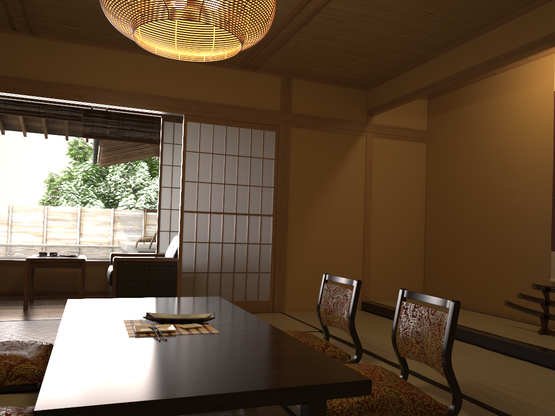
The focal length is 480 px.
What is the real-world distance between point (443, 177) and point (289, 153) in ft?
5.89

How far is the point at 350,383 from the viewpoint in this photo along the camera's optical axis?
1542 mm

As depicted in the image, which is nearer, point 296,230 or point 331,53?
point 331,53

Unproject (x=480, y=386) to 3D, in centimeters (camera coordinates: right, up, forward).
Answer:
(114, -95, 270)

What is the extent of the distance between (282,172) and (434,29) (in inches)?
77.3

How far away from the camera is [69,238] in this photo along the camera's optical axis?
37.4ft

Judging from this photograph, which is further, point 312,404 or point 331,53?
point 331,53

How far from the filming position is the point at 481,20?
3678 mm

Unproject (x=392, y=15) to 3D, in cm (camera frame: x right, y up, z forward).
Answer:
(87, 153, 364)

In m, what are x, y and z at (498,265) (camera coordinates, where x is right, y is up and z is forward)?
(2.12, -0.46, 4.62)

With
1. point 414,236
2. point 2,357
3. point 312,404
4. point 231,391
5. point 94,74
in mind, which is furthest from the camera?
point 414,236

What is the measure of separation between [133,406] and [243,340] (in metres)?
0.81

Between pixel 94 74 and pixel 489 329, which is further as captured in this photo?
pixel 94 74

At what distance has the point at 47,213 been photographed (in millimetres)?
11244

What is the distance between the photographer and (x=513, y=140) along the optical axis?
4.52 meters

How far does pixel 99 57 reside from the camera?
4383 mm

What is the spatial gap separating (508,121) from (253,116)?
2464 millimetres

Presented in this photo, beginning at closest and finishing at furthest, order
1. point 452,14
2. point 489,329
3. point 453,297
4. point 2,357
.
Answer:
point 2,357 < point 452,14 < point 489,329 < point 453,297

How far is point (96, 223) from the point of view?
1163cm

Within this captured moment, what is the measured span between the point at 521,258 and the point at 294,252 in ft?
7.08

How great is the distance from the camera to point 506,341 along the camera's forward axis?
3.48 meters

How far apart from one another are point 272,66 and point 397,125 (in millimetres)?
1645

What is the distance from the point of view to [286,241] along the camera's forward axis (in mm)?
5009
